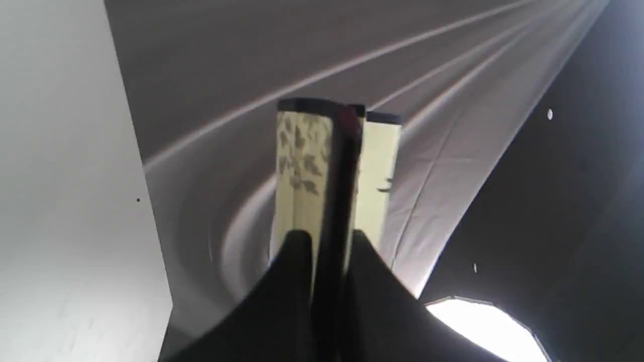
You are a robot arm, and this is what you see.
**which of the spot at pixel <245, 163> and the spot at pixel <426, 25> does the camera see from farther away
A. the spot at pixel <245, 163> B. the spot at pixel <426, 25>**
A

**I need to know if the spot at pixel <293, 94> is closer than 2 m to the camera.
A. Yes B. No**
A

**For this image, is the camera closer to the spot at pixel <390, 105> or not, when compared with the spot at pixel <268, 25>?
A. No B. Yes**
A

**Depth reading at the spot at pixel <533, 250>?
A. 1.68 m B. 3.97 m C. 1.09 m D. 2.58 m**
B

